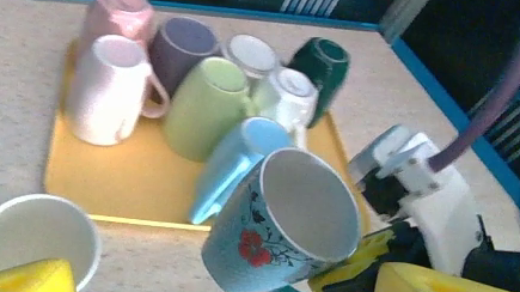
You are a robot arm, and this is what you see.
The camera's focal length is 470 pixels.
(1) Trimming the picture from its left side, which would disappear sooner: the white mug @ (115,77) or the light blue mug @ (256,137)?
Solution: The white mug.
(2) Would tapping the white mug @ (115,77) from the left move it closer to the middle of the image?
Solution: Yes.
